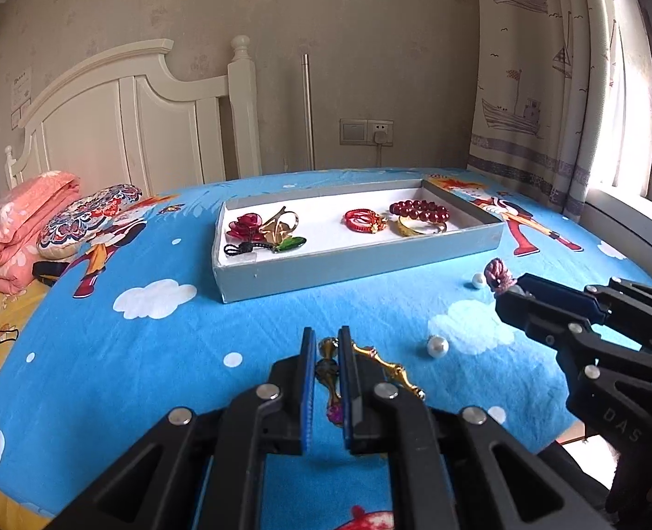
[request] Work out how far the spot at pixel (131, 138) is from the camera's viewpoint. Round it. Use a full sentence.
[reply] The distance from the camera to the spot at pixel (131, 138) comes out to 0.78 m.
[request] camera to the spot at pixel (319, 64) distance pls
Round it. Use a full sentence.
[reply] The spot at pixel (319, 64) lies at roughly 0.74 m from the camera.
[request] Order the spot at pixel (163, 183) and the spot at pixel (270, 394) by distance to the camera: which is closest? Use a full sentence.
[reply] In the comparison between the spot at pixel (163, 183) and the spot at pixel (270, 394), the closer to the camera is the spot at pixel (270, 394).
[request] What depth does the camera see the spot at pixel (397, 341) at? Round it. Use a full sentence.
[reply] In camera coordinates, the spot at pixel (397, 341) has a depth of 0.18 m.
